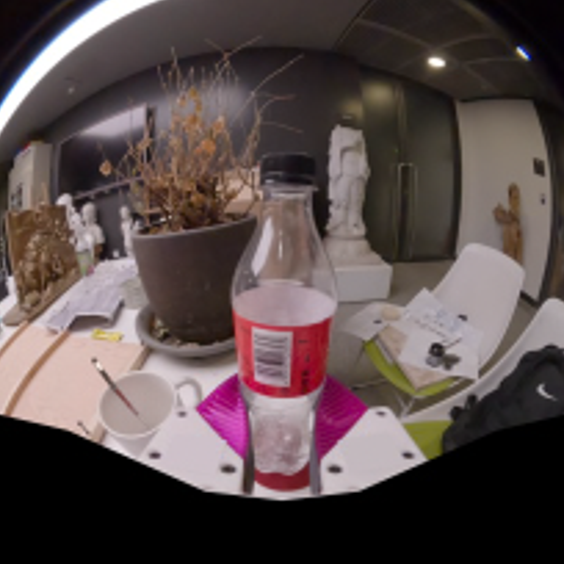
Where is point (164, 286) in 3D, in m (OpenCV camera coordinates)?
(-0.173, 0.006, 0.326)

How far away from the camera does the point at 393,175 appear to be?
2545mm

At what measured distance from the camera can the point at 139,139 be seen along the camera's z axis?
183.7 centimetres

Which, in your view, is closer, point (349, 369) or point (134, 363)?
point (134, 363)

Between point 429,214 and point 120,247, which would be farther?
point 429,214

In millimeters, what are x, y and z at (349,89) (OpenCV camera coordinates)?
(770, -2195, 2002)

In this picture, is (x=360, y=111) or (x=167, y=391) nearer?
(x=167, y=391)

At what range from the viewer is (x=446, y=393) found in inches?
37.14

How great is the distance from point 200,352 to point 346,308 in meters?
1.858

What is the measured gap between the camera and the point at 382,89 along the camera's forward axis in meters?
2.061

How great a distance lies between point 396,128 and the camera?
229.5 cm

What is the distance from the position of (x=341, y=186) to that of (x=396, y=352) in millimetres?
1600

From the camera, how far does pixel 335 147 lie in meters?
1.797

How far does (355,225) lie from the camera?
2.070 metres

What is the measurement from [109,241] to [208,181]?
109.61 inches

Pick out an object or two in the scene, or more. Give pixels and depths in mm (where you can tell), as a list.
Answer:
- white cup [139, 402]: 212 mm
- counter [42, 360]

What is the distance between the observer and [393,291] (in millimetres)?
2259

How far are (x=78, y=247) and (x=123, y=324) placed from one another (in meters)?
0.537
